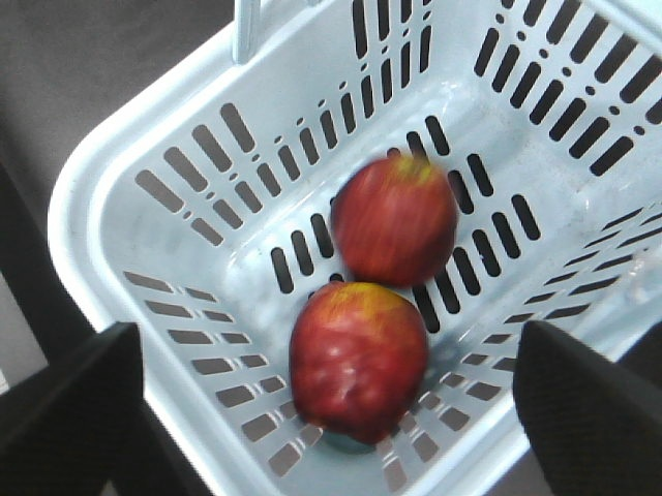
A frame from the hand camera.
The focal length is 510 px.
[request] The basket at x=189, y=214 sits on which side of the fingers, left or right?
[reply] left
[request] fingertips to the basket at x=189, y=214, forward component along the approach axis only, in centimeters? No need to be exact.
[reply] 16
